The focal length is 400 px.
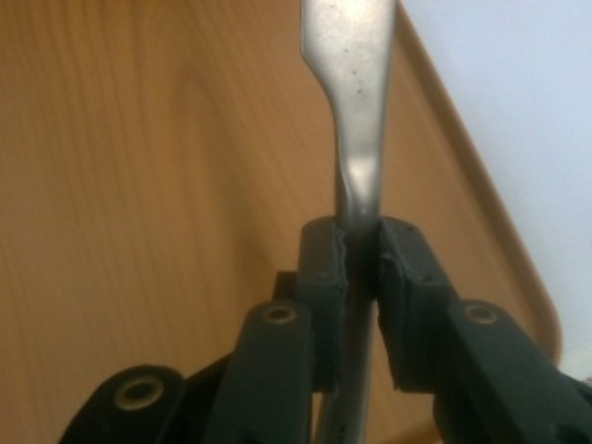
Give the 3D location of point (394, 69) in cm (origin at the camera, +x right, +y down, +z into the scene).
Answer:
(5.6, -8.6, 22.2)

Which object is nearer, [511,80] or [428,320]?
[428,320]

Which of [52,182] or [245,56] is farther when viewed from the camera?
[245,56]

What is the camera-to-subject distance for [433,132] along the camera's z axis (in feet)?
0.701

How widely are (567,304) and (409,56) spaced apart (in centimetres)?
15.7

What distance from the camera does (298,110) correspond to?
0.213m

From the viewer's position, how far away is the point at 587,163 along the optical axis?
217 mm

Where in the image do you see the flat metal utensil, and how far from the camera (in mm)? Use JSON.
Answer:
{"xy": [350, 74], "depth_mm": 94}

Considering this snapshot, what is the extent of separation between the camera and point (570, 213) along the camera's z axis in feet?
0.686

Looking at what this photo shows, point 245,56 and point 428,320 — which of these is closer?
point 428,320

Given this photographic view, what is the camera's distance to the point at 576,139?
0.723 feet

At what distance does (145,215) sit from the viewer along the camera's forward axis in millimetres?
195

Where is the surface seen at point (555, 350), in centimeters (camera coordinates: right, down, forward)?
(12.0, 5.9, 17.7)

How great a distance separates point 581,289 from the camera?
19.9 centimetres

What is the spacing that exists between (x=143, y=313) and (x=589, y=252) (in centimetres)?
22.7

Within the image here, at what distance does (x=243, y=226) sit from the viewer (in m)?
0.197

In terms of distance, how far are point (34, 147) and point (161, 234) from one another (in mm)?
76

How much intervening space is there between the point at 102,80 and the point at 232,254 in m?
0.112

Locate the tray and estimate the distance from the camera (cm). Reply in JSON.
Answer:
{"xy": [115, 185], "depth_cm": 19.8}
